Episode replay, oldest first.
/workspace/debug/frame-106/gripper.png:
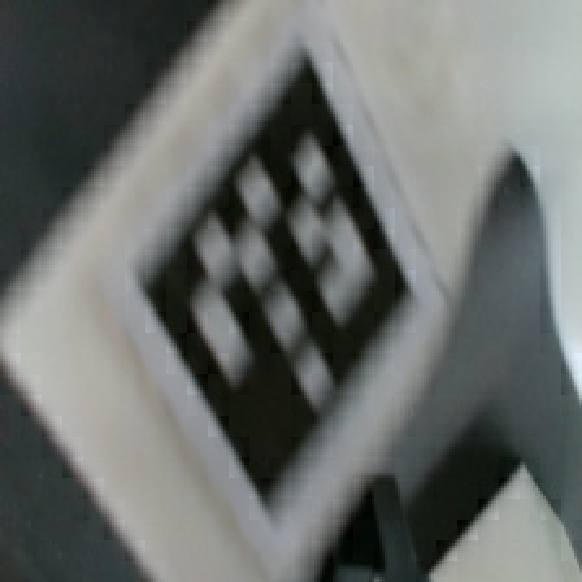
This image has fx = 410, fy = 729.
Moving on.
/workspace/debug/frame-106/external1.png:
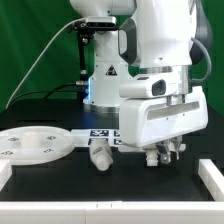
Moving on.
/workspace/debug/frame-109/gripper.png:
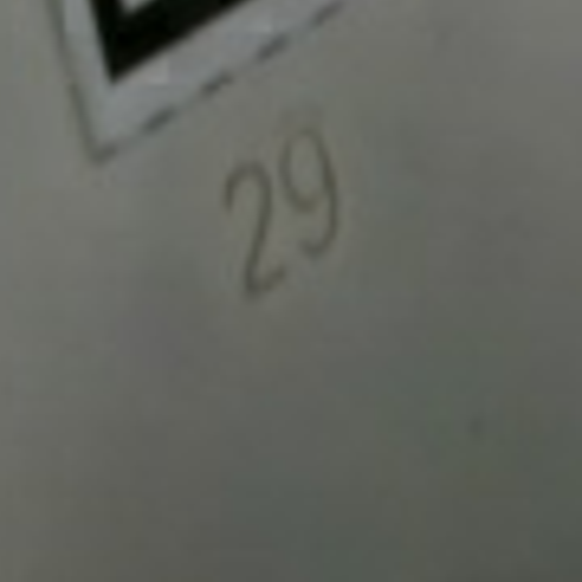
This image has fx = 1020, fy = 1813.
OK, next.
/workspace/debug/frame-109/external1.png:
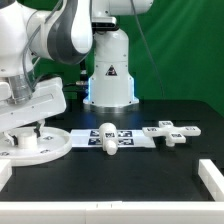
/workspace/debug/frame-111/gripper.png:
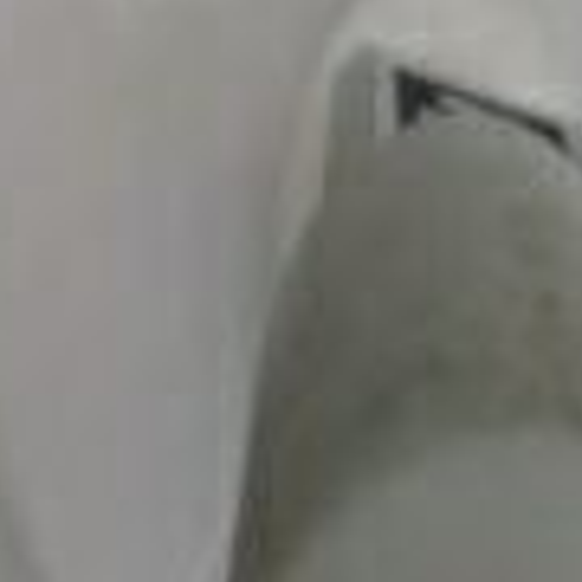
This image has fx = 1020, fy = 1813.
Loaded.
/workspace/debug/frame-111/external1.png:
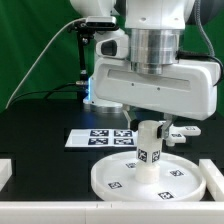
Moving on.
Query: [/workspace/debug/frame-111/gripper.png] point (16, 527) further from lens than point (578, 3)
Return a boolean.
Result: True
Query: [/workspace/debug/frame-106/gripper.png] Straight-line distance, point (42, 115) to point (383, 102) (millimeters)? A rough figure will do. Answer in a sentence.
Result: The Euclidean distance from point (42, 115) to point (383, 102) measures 80 mm.
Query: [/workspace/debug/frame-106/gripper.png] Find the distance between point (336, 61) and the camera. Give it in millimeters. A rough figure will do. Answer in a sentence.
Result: The z-distance from the camera to point (336, 61) is 90 mm.
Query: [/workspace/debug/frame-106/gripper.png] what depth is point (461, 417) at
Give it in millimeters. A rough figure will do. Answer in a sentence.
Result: Point (461, 417) lies at roughly 118 mm from the camera.
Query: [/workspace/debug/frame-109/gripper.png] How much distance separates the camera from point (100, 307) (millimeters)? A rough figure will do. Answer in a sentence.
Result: Measured from the camera, point (100, 307) is 94 mm away.
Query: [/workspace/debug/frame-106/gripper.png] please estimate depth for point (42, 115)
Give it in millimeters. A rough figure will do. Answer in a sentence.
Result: The depth at point (42, 115) is 98 mm.
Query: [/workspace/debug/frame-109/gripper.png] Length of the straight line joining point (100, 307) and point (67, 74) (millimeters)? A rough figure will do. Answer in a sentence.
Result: Measured in 3D, the distance from point (100, 307) to point (67, 74) is 12 mm.
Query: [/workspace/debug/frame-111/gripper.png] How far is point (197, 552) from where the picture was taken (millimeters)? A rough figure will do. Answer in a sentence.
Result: Point (197, 552) has a depth from the camera of 185 mm.
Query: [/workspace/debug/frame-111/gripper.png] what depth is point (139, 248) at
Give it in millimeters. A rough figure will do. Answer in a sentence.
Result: The distance from the camera to point (139, 248) is 179 mm.
